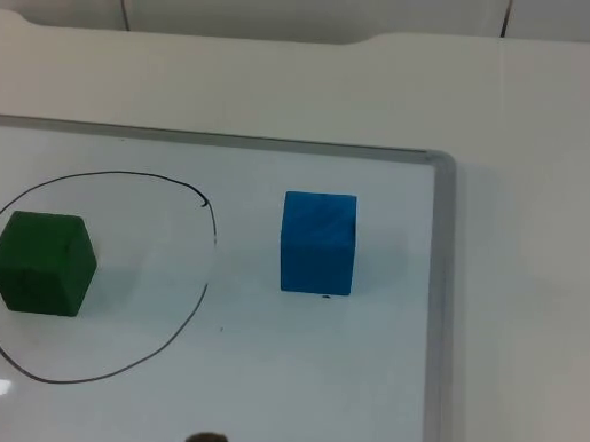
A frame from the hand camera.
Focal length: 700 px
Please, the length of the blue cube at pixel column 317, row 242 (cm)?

6.9

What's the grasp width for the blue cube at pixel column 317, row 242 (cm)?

4.8

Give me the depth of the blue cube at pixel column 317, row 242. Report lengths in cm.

44.4

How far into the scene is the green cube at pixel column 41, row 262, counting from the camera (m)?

0.442

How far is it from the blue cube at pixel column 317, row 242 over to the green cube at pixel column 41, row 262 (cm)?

17.5

